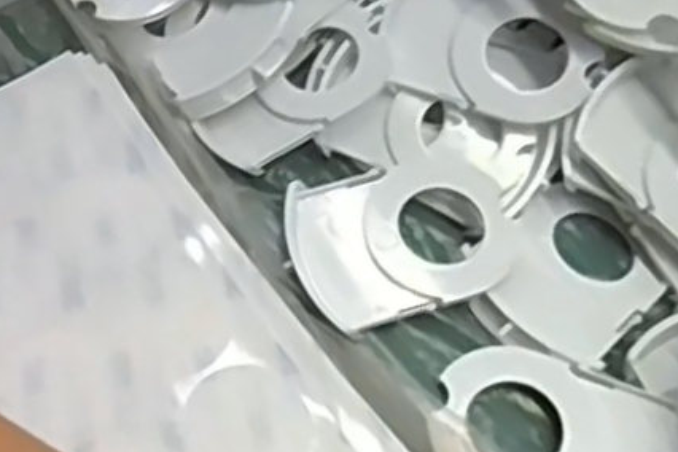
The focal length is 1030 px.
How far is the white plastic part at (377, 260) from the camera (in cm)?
36.3
